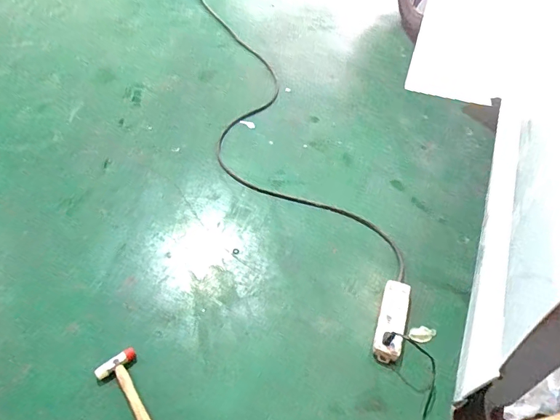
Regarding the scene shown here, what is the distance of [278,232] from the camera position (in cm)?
102.0

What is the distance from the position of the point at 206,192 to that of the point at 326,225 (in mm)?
326

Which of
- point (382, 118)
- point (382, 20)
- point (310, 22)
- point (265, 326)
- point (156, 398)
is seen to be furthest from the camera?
point (382, 20)

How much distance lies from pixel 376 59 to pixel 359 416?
1302 mm

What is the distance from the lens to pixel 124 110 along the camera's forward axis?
1230 millimetres

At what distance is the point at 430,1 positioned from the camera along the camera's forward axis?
0.75 m

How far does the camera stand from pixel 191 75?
4.393ft

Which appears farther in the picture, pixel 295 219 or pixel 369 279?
pixel 295 219

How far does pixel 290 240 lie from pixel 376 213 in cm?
24.8

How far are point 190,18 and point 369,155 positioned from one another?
943 millimetres

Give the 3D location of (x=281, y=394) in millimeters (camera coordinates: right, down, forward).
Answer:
(3, 348, 765)

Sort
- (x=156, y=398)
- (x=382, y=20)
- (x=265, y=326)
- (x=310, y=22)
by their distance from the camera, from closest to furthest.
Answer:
1. (x=156, y=398)
2. (x=265, y=326)
3. (x=310, y=22)
4. (x=382, y=20)

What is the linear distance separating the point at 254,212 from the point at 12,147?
0.67m

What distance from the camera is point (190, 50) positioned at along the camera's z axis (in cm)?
138.6

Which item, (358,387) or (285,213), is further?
(285,213)

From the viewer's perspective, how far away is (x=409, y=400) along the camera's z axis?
2.537 ft

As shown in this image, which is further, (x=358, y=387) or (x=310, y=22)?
(x=310, y=22)

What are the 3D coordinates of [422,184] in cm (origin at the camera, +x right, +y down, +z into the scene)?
(40.4, -7.1, 114.9)

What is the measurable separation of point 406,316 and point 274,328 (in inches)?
11.06

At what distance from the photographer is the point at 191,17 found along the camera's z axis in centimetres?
160.2

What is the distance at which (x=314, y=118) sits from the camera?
4.149 ft

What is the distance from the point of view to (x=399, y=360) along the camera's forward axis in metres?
0.81

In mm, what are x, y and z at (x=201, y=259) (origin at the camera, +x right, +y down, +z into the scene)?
(-187, 116, 957)
